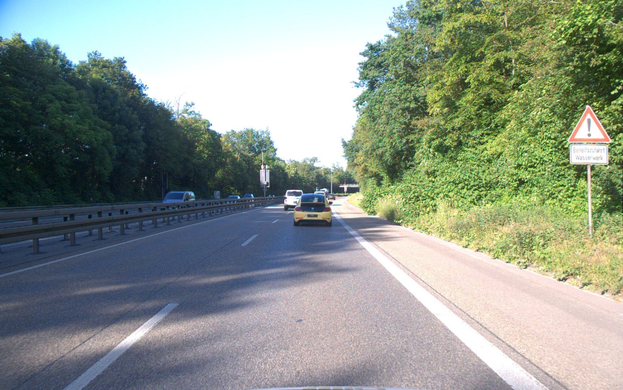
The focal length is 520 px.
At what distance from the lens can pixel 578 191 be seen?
663 inches

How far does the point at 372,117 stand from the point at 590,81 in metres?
34.3

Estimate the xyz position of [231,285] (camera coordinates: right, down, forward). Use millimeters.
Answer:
(-1405, 1471, 8690)

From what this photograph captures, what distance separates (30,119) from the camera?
41928 mm

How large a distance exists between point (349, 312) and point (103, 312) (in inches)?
123

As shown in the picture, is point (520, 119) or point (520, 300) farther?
point (520, 119)

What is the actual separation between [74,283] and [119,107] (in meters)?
48.7

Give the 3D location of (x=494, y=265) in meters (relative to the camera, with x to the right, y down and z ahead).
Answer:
(3.92, 1.53, 11.50)

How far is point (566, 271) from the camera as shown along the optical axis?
9.96 meters

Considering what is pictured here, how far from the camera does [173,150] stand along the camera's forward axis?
64.8 m

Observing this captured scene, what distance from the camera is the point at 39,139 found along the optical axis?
40.7 meters

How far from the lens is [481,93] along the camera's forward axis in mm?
25123

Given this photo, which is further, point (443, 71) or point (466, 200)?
point (443, 71)

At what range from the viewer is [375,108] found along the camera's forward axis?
45009 millimetres

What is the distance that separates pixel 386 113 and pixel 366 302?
121 ft

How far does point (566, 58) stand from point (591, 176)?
3.46 meters

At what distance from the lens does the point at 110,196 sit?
174 feet

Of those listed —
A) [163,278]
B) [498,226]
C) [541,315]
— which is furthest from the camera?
[498,226]

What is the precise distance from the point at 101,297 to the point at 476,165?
73.2 ft

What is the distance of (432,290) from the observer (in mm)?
8350

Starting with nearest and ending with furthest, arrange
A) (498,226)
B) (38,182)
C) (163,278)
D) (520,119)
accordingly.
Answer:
(163,278) → (498,226) → (520,119) → (38,182)

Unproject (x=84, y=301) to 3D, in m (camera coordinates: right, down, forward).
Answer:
(-3.18, 1.42, 7.17)

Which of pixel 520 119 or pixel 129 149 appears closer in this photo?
pixel 520 119
